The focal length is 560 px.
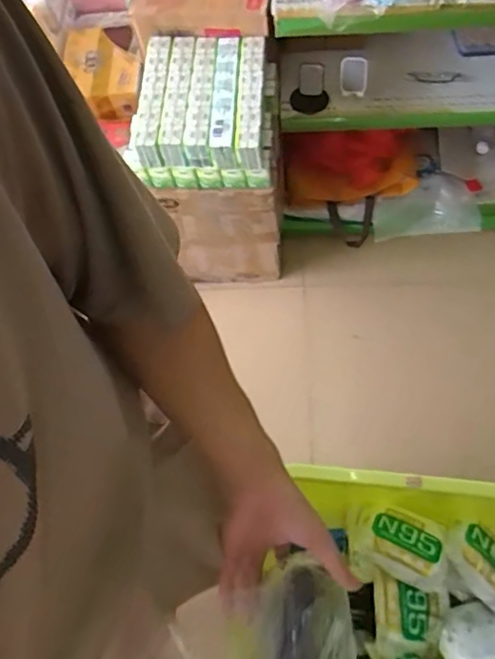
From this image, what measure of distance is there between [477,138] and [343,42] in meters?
0.54

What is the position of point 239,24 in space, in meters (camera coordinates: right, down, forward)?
(-0.018, -0.716, 1.233)

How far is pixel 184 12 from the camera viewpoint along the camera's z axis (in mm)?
1262

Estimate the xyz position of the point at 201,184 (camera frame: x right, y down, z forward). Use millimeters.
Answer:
(-103, -332, 1243)

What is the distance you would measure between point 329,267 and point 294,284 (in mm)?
122

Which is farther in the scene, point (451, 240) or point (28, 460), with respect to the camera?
point (451, 240)

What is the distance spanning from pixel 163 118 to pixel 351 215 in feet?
2.19

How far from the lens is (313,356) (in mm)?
1614

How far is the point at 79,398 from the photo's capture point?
328 mm

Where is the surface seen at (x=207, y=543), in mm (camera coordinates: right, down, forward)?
(-37, 205, 576)

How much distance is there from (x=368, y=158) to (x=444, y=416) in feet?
2.37

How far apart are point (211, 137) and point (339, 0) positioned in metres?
0.36

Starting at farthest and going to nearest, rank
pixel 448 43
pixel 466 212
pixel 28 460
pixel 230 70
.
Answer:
pixel 466 212, pixel 448 43, pixel 230 70, pixel 28 460

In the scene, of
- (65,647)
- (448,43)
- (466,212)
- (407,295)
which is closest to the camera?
(65,647)

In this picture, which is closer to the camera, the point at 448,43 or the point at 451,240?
the point at 448,43

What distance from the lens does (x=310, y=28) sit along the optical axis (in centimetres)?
104.7

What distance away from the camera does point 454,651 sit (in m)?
0.82

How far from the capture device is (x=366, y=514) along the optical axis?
936 mm

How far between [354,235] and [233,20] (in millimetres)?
724

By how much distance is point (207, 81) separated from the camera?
1.20 m

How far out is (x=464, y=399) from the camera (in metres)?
1.51

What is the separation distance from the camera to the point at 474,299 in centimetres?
161.9

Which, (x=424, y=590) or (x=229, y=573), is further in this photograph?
(x=424, y=590)
